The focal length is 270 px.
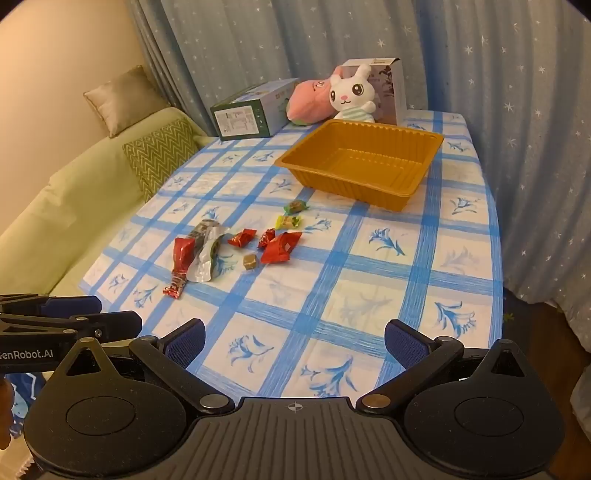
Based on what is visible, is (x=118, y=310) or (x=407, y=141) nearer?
(x=118, y=310)

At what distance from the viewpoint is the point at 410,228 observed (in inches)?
15.82

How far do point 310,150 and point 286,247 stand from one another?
0.828 feet

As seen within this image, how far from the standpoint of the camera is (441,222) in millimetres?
392

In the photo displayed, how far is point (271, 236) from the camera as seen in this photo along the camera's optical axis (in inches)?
17.43

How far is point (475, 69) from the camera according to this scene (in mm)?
528

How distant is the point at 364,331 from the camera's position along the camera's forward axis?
0.309 metres

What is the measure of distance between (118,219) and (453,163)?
5.326ft

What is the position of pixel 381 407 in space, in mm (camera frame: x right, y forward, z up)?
(20, 55, -35)

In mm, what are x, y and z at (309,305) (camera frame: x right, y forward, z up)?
(20, 354, -65)

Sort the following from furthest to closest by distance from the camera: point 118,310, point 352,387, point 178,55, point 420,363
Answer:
point 178,55, point 118,310, point 352,387, point 420,363

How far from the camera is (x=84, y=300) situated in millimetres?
189

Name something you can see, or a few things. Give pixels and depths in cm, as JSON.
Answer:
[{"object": "orange tray", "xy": [385, 188], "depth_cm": 38.2}, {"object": "red packet", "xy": [282, 246], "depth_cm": 40.6}]

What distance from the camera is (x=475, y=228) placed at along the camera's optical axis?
0.364m

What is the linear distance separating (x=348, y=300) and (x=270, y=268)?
0.132 metres

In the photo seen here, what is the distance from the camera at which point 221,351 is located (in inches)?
13.23

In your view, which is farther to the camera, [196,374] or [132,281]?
[132,281]

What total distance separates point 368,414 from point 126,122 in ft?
5.846
